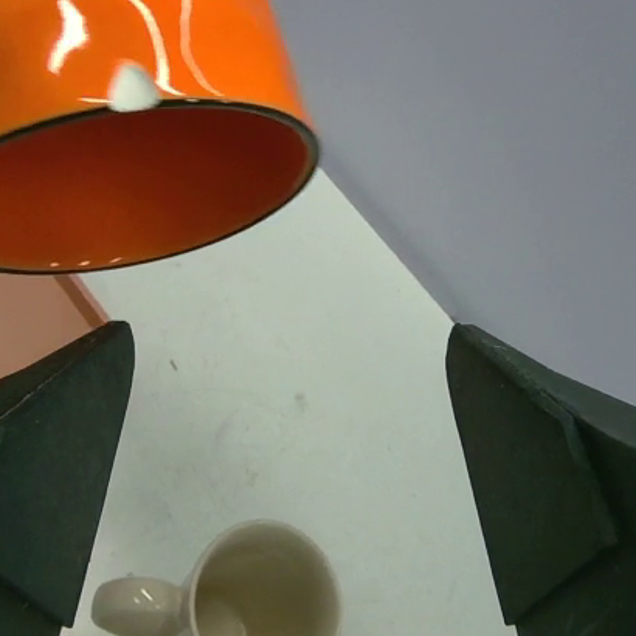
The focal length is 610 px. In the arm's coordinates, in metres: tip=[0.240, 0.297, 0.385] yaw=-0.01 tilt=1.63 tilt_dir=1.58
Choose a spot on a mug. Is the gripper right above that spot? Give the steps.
Mug: at (90, 92)
Going straight down, the gripper lands at: (114, 615)
Offset right in the picture: about -0.055 m
Offset up in the picture: about 0.004 m
Picture right, in the arm's axes = (cos(yaw), sin(yaw)) = (cos(-0.01), sin(-0.01)) = (1.000, -0.010)
Picture up, in the arm's axes = (-sin(yaw), cos(yaw)) = (0.010, 1.000)
Move = offset right * picture right + offset up * picture up = -0.055 * (1.000, -0.010) + 0.004 * (0.010, 1.000) = (-0.055, 0.005) m
Goal = tip + move = (0.240, 0.297) + (-0.055, 0.005) = (0.185, 0.302) m
Distance to move = sqrt((-0.055)^2 + 0.005^2) = 0.055 m
Lined up (within 0.02 m)? 0.055 >= 0.02, so no
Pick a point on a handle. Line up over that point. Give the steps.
Handle: at (135, 605)
Going straight down, the gripper lands at: (114, 615)
Offset right in the picture: about 0.009 m
Offset up in the picture: about 0.004 m
Picture right, in the arm's axes = (cos(yaw), sin(yaw)) = (cos(-0.01), sin(-0.01)) = (1.000, -0.010)
Picture up, in the arm's axes = (-sin(yaw), cos(yaw)) = (0.010, 1.000)
Move = offset right * picture right + offset up * picture up = 0.009 * (1.000, -0.010) + 0.004 * (0.010, 1.000) = (0.009, 0.004) m
Goal = tip + move = (0.240, 0.297) + (0.009, 0.004) = (0.249, 0.301) m
Distance to move = sqrt(0.009^2 + 0.004^2) = 0.010 m
Lined up before moving (within 0.02 m)? 0.010 < 0.02, so yes
